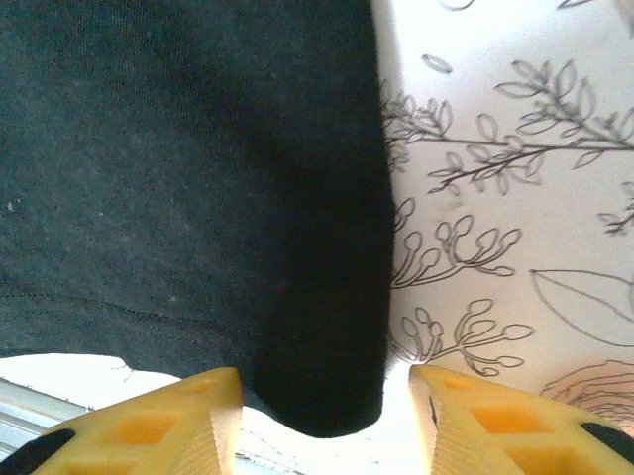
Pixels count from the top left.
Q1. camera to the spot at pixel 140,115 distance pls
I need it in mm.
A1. 89

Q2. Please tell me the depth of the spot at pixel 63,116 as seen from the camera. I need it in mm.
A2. 94

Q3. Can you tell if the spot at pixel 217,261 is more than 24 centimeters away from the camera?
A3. No

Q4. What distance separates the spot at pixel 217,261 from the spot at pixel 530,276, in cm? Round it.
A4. 7

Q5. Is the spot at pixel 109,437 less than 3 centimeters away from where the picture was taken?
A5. No

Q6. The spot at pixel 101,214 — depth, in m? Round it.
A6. 0.10

